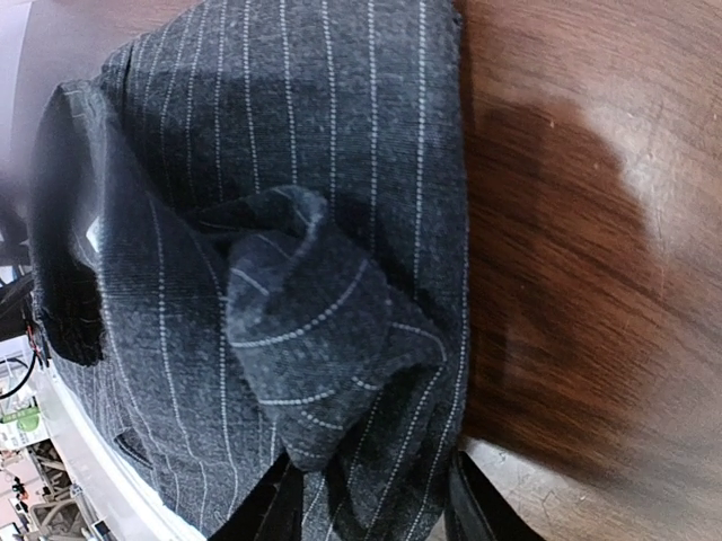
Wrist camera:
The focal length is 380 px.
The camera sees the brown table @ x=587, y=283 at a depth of 7.9 centimeters.
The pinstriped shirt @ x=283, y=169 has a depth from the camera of 9.4 centimeters.
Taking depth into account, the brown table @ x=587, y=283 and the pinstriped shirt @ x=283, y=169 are 7.9 centimeters apart.
